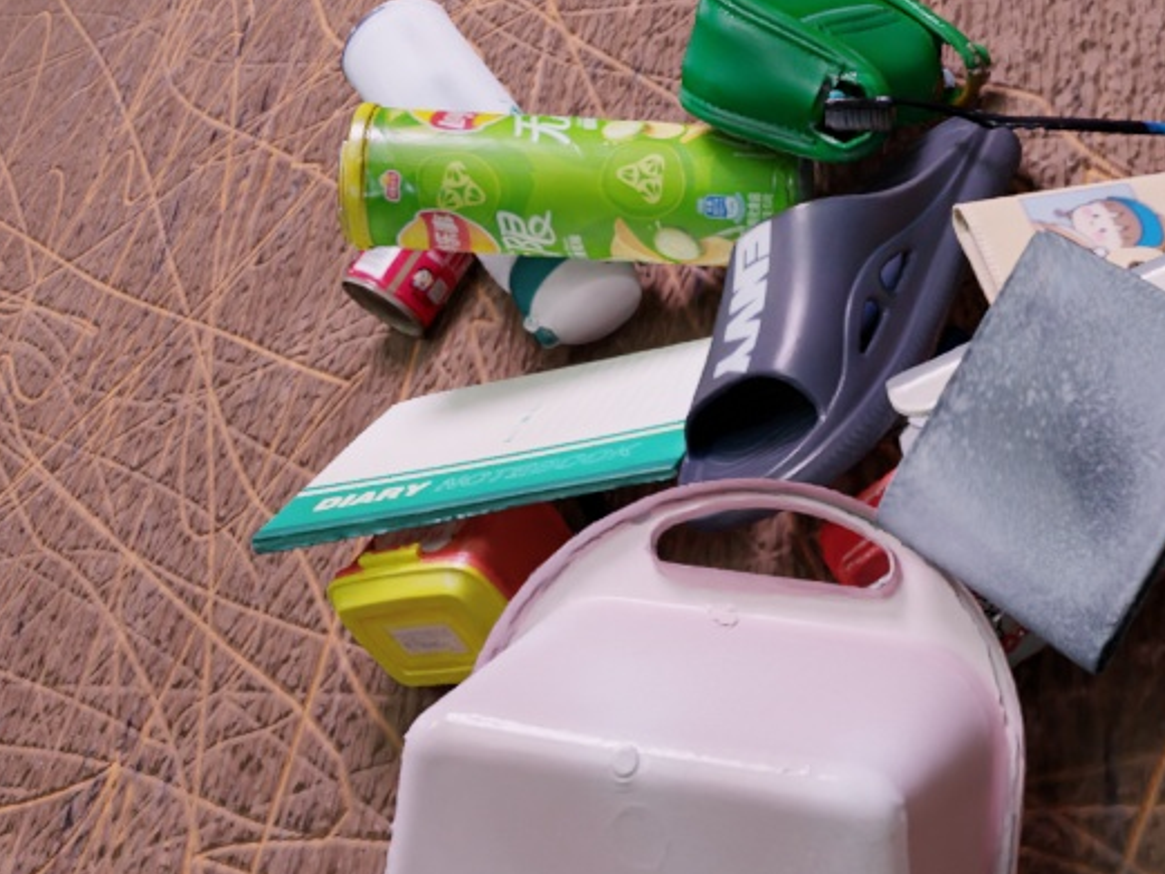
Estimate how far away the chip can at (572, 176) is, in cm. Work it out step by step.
Edges: (337, 170), (807, 197)
Physical size across the line of sight ≈ 22.5 cm
Size in pixels = √((807 - 337)² + (197 - 170)²) = 471 px
Focal length ≈ 2050 px
Distance = focal length × physical size / size in pixels = 2050 × 22.5 / 471 = 97.9 cm
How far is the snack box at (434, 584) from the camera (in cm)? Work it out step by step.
Edges: (384, 671), (551, 504)
Physical size across the line of sight ≈ 10.7 cm
Size in pixels = √((551 - 384)² + (671 - 504)²) = 236 px
Distance = focal length × physical size / size in pixels = 2050 × 10.7 / 236 = 92.9 cm
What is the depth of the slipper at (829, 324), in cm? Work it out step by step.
Edges: (951, 119), (783, 481)
Physical size across the line of sight ≈ 16.9 cm
Size in pixels = √((951 - 783)² + (481 - 119)²) = 399 px
Distance = focal length × physical size / size in pixels = 2050 × 16.9 / 399 = 86.8 cm
